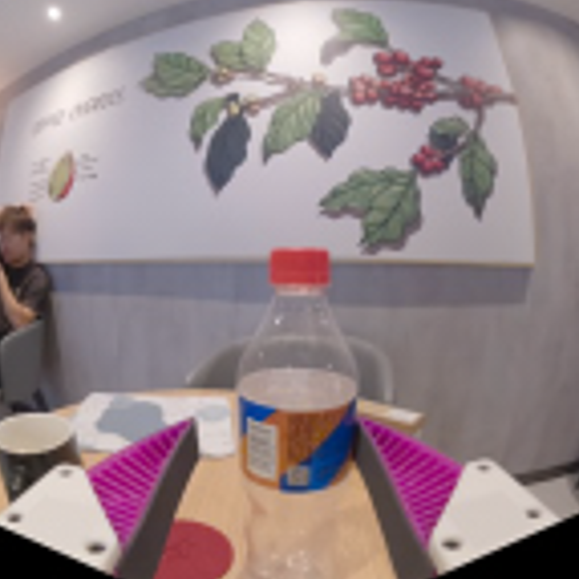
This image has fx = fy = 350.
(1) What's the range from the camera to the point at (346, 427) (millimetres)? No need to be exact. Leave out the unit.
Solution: 164
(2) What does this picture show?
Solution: A gripper with magenta ribbed fingers is positioned around a clear plastic bottle on a wooden table, with a mural of leaves and red berries on the wall behind.
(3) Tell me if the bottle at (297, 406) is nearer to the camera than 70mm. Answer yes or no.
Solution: No
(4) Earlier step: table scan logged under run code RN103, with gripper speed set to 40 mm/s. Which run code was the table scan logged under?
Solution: RN103
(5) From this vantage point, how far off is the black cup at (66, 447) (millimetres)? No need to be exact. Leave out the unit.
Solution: 234
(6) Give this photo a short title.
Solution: Gripper approaching a bottle in a café
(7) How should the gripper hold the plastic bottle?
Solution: Gently by its sides, keeping it upright
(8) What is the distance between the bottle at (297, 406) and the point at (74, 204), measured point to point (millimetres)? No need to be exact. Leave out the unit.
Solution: 1818
